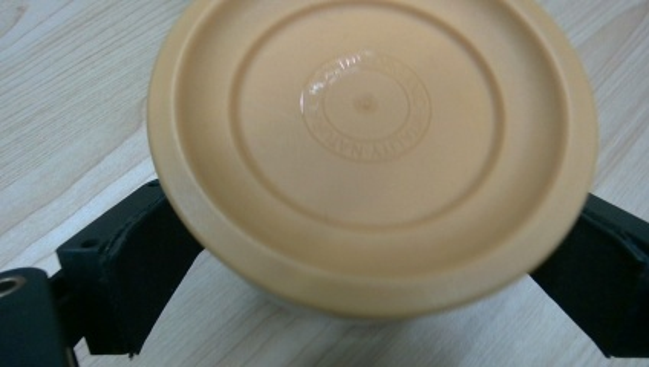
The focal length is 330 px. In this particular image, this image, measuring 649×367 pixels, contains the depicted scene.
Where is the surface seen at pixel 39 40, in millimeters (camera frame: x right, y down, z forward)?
(-149, -75, 172)

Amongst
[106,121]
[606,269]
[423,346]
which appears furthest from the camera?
[106,121]

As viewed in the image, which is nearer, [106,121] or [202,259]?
[202,259]

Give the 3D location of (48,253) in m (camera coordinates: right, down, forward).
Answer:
(-0.112, 0.028, 0.133)

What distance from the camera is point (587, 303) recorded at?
6.9 cm

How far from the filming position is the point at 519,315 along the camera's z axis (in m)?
0.128

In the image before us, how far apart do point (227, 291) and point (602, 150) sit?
178 millimetres

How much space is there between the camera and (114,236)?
0.202 feet

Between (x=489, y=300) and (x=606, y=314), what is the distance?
69 millimetres

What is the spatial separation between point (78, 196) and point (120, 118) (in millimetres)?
40

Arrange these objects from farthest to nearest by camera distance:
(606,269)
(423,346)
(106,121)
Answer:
1. (106,121)
2. (423,346)
3. (606,269)

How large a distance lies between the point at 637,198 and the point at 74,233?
9.53 inches

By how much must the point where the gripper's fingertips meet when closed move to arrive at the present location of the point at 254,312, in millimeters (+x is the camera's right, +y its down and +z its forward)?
(-36, 42, 14)

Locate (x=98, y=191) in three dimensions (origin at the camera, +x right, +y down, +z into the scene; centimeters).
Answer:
(-9.8, 0.3, 14.3)

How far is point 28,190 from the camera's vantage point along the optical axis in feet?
0.466

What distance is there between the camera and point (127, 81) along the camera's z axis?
6.43 inches

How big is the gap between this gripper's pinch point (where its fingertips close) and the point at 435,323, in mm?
58

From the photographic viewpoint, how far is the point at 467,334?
126 mm

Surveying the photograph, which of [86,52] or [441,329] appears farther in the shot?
[86,52]

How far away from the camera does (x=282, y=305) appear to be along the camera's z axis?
0.420 ft

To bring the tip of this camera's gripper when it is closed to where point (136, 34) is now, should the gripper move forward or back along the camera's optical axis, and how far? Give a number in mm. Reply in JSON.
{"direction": "forward", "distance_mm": 61}

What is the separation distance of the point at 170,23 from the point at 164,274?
0.156 metres

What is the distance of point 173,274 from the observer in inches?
3.01

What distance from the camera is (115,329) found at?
2.44 inches

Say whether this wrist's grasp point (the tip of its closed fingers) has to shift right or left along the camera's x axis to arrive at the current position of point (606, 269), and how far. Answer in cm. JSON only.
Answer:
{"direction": "right", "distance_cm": 4.5}

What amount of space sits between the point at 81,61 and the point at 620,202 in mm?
264

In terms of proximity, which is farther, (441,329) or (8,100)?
(8,100)
